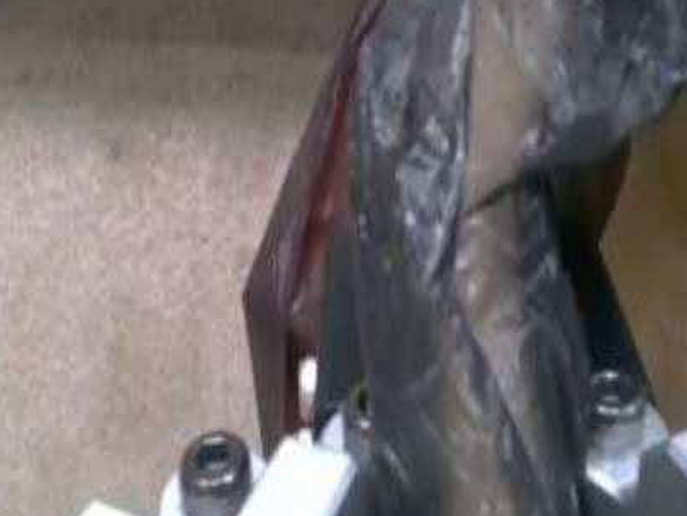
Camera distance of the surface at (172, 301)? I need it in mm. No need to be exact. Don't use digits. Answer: five hundred nineteen millimetres
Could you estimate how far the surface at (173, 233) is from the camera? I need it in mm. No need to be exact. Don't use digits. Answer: five hundred thirty-seven millimetres
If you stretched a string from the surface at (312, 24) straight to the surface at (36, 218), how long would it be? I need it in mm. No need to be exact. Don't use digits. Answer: two hundred fifteen millimetres
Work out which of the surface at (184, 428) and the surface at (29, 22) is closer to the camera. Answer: the surface at (184, 428)
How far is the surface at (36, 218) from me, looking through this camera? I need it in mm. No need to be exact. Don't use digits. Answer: five hundred forty-nine millimetres
